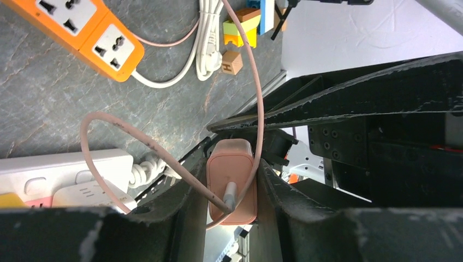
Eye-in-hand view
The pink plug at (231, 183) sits 2.4 centimeters from the gripper's fingertips.
